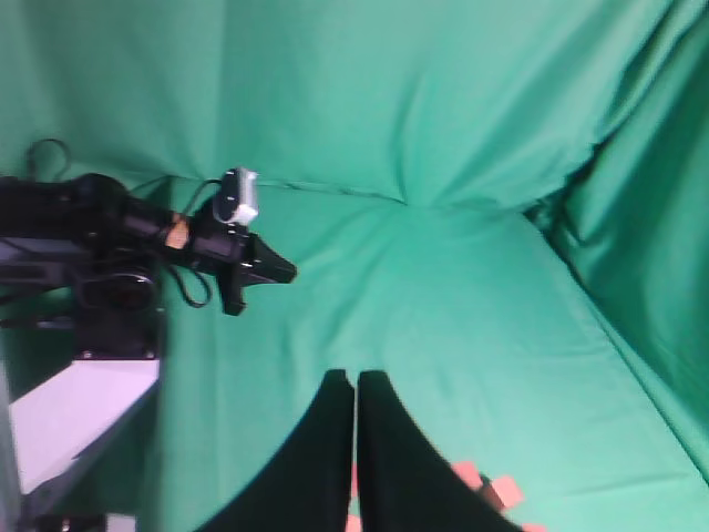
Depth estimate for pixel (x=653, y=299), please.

Depth: 36.6 in.

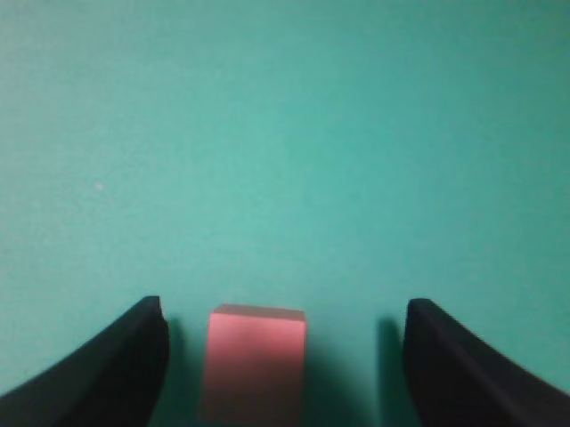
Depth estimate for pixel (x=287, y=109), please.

Depth: 6.8 in.

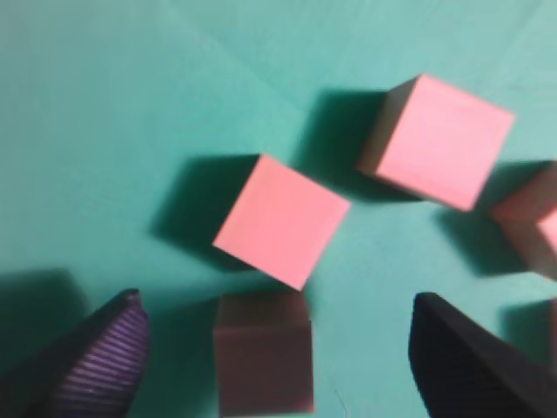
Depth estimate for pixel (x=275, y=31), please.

Depth: 5.8 in.

